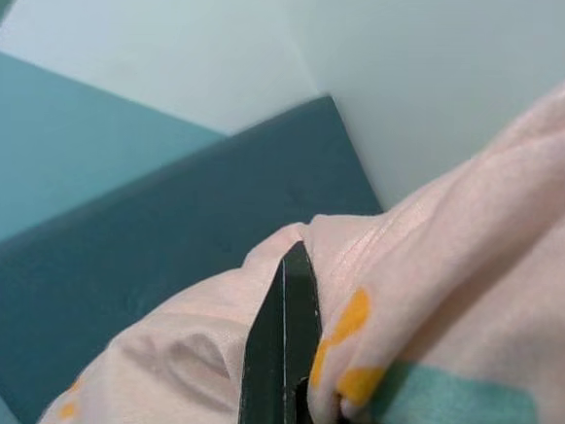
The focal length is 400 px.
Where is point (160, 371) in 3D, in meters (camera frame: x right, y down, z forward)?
(-0.036, 0.047, 0.118)

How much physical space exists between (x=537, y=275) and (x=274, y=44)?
0.92m

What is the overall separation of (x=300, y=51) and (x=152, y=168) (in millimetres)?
475

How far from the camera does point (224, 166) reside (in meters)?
0.87

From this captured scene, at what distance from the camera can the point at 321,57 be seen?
0.96 meters

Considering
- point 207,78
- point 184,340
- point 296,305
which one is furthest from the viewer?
point 207,78

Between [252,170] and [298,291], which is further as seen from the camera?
[252,170]

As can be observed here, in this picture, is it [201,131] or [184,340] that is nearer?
[184,340]

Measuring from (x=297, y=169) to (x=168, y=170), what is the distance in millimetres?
301

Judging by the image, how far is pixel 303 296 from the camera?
0.09 meters

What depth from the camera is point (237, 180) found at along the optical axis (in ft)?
2.88

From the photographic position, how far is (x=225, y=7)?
80.7 centimetres

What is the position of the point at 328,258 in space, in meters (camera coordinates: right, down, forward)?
(0.012, 0.012, 0.104)

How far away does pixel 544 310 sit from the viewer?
5.1 cm

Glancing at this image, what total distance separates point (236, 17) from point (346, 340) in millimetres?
883

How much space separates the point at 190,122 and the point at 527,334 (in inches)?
34.68

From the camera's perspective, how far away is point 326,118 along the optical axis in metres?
1.01

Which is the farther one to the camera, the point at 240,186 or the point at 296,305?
the point at 240,186

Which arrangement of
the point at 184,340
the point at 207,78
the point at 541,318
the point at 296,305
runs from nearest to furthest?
the point at 541,318 → the point at 296,305 → the point at 184,340 → the point at 207,78

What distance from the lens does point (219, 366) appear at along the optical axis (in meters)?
0.11

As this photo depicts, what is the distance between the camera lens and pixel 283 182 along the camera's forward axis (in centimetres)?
92.7

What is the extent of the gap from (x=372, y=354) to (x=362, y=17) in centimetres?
93.5

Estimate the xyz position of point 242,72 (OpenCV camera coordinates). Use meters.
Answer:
(-0.089, -0.312, 0.870)
